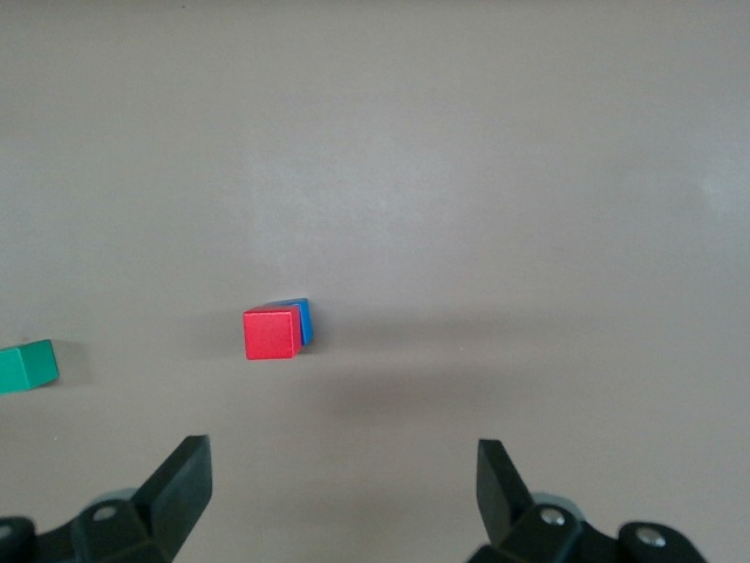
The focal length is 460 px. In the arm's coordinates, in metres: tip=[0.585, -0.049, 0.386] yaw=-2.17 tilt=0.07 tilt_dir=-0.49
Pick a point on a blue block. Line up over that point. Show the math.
Blue block: pixel (306, 305)
Going straight down, the gripper lands at: (369, 318)
Error right in the picture ≈ -0.074 m
Error up in the picture ≈ 0.017 m
Picture right, in the arm's axes = (cos(yaw), sin(yaw)) = (cos(-2.17), sin(-2.17)) = (-0.564, -0.826)
Picture up, in the arm's axes = (-sin(yaw), cos(yaw)) = (0.826, -0.564)
Move = error right × picture right + error up × picture up = -0.074 × (-0.564, -0.826) + 0.017 × (0.826, -0.564) = (0.056, 0.052) m
New position = tip + move = (0.585, -0.049) + (0.056, 0.052) = (0.641, 0.003) m
Length of the move = √(0.056² + 0.052²) = 0.076 m
Already lined up (within 0.02 m)? 0.076 ≥ 0.02, so no
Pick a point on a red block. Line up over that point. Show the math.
Red block: pixel (272, 325)
Going straight down, the gripper lands at: (369, 318)
Error right in the picture ≈ -0.094 m
Error up in the picture ≈ 0.006 m
Picture right, in the arm's axes = (cos(yaw), sin(yaw)) = (cos(-2.17), sin(-2.17)) = (-0.564, -0.826)
Picture up, in the arm's axes = (-sin(yaw), cos(yaw)) = (0.826, -0.564)
Move = error right × picture right + error up × picture up = -0.094 × (-0.564, -0.826) + 0.006 × (0.826, -0.564) = (0.058, 0.074) m
New position = tip + move = (0.585, -0.049) + (0.058, 0.074) = (0.643, 0.025) m
Length of the move = √(0.058² + 0.074²) = 0.094 m
Already lined up (within 0.02 m)? 0.094 ≥ 0.02, so no
